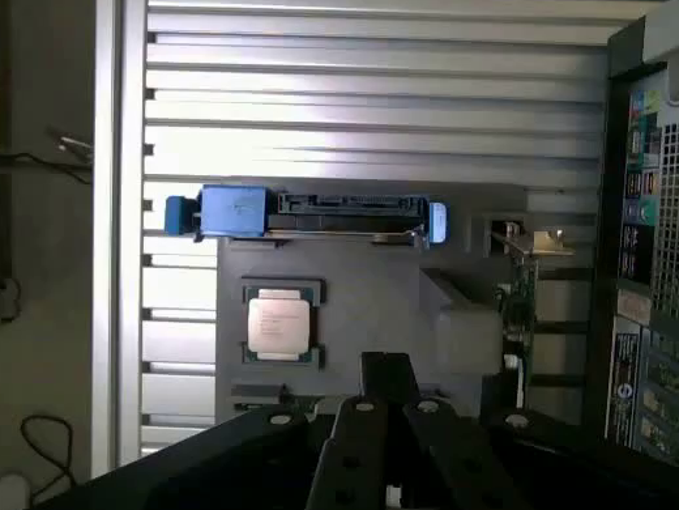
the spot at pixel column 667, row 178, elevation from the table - 6cm
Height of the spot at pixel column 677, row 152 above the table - 7cm
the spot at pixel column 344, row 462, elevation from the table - 28cm
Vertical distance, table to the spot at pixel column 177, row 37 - 0cm
